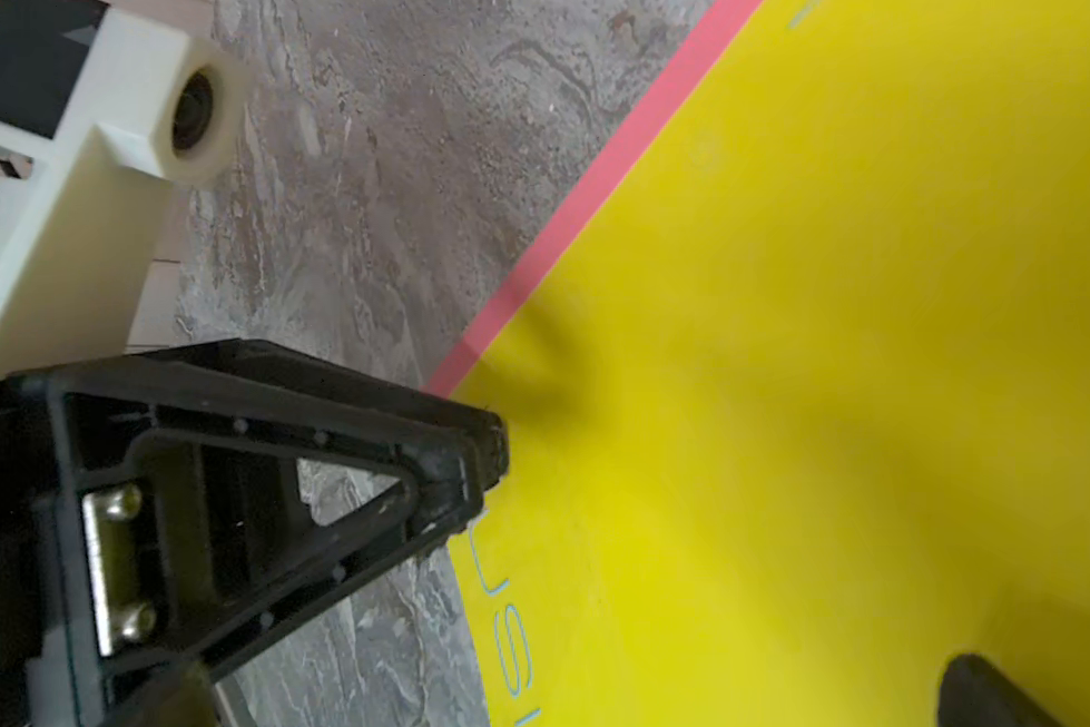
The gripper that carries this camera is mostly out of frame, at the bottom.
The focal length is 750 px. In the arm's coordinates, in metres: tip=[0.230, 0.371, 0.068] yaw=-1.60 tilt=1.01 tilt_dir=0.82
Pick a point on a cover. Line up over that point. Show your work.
Cover: pixel (1057, 314)
Where the gripper would land: (823, 623)
Offset right in the picture ≈ 0.039 m
Offset up in the picture ≈ 0.047 m
Picture right, in the arm's axes = (cos(yaw), sin(yaw)) = (cos(-1.60), sin(-1.60)) = (-0.029, -1.000)
Picture up, in the arm's axes = (-sin(yaw), cos(yaw)) = (1.000, -0.029)
Move = offset right × picture right + offset up × picture up = 0.039 × (-0.029, -1.000) + 0.047 × (1.000, -0.029) = (0.046, -0.040) m
New position = tip + move = (0.230, 0.371) + (0.046, -0.040) = (0.276, 0.331) m
Length of the move = √(0.046² + (-0.040)²) = 0.061 m
Lined up before the move (within 0.02 m)? 0.061 ≥ 0.02, so no
